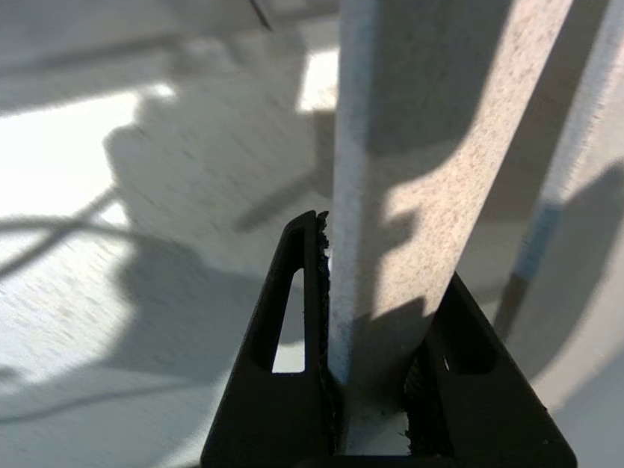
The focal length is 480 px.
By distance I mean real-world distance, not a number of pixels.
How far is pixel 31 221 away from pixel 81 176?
0.032 meters

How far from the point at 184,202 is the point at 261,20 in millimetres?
85

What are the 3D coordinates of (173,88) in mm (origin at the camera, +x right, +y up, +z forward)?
(-54, 56, 187)

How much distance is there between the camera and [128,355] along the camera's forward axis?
0.896 ft

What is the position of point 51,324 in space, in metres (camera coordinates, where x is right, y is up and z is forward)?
(-0.134, -0.047, 0.245)

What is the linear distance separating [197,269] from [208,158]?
64 millimetres

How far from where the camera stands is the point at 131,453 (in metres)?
0.338

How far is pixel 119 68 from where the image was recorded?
0.616 feet

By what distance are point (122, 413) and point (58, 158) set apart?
0.612ft

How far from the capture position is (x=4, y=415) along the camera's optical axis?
0.279 meters

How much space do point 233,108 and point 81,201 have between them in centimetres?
7.8

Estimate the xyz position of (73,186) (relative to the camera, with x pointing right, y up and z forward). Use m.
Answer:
(-0.101, 0.020, 0.203)

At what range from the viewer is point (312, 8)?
178 millimetres

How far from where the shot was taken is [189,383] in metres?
0.301

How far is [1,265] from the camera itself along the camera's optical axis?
0.708ft

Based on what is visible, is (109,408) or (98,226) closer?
(98,226)

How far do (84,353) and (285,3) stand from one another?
209mm

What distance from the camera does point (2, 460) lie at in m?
0.306

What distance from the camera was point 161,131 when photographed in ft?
0.644

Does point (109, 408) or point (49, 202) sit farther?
point (109, 408)
